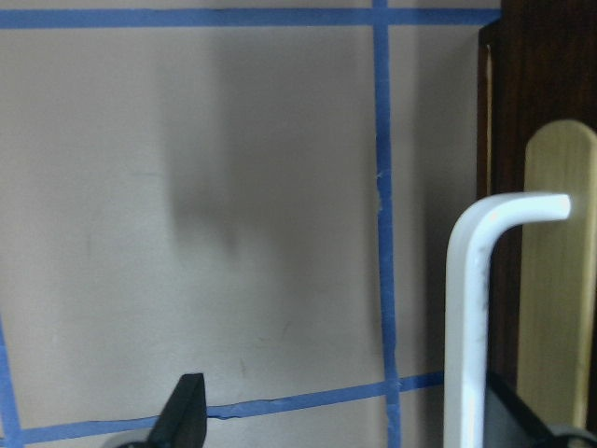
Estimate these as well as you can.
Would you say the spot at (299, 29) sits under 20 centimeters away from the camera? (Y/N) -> N
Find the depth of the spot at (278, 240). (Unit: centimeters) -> It's about 27.2 centimeters away.
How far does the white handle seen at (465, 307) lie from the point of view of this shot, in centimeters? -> 15.2 centimeters, roughly.
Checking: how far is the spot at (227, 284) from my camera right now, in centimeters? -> About 27.0 centimeters.
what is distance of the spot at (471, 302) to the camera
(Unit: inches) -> Approximately 6.0 inches.
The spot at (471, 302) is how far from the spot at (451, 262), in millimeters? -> That's roughly 17 millimeters.
